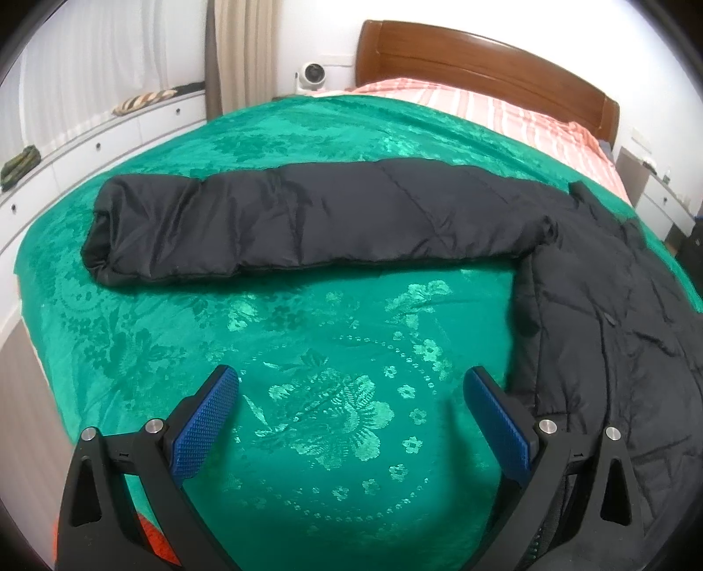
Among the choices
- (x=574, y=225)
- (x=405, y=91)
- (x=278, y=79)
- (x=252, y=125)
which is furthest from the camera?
(x=278, y=79)

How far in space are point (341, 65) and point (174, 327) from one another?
2258 millimetres

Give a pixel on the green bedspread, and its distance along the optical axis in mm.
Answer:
[307, 334], 152 mm

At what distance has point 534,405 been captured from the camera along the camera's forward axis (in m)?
0.108

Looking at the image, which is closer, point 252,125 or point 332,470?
point 332,470

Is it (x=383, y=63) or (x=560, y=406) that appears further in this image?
(x=383, y=63)

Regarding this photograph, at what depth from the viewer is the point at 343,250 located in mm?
173

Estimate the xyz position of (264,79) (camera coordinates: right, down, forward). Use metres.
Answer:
(-0.713, -1.710, 1.640)

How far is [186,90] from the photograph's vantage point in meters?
1.231

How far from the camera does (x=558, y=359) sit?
11.6cm

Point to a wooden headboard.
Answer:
[483, 61]

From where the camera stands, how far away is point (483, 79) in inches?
47.16

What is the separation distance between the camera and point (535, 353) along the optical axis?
12.6 centimetres

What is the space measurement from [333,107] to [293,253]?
0.652 meters

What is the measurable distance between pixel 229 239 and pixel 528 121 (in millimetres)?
1688

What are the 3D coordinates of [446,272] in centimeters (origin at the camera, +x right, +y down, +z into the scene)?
(6.9, -1.2, 19.1)

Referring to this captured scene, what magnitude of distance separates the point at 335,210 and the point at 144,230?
15.3 centimetres

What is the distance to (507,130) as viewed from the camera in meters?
0.988

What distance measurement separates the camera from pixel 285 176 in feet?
0.764
